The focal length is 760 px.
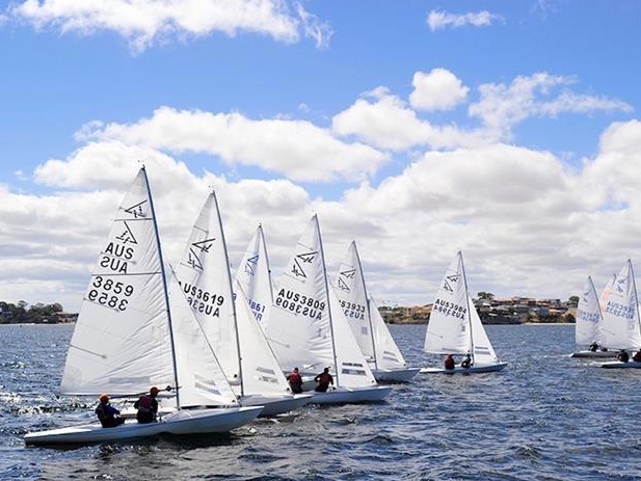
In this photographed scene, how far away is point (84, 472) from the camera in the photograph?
66.3 feet

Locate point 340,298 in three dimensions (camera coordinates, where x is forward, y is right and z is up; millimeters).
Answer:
(41505, 1077, -3170)

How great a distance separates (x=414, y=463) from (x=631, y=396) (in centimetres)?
2019

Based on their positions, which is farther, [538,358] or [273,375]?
[538,358]

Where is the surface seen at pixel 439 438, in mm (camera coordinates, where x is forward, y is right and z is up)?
(26003, 4101, -6814)

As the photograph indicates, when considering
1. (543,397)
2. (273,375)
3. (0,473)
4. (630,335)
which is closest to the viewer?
(0,473)

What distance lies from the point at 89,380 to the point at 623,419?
20181mm

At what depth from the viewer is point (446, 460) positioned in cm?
2218

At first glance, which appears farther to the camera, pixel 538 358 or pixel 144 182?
pixel 538 358

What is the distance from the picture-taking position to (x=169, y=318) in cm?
2432

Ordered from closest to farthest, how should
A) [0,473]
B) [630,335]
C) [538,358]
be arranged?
1. [0,473]
2. [630,335]
3. [538,358]

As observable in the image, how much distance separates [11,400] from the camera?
122 feet

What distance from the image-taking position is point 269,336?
34.0 m

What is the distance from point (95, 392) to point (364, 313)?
65.2 ft

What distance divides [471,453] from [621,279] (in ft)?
127

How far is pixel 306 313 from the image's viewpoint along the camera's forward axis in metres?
34.2

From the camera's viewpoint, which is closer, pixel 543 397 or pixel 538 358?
pixel 543 397

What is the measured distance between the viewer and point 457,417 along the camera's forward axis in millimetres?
30964

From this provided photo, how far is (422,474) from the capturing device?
2043 cm

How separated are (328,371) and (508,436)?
9821 mm

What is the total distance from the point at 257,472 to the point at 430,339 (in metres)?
30.1

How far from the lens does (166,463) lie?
21097 millimetres

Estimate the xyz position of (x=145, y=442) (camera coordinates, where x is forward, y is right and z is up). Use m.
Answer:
(23.32, -5.30, -6.13)
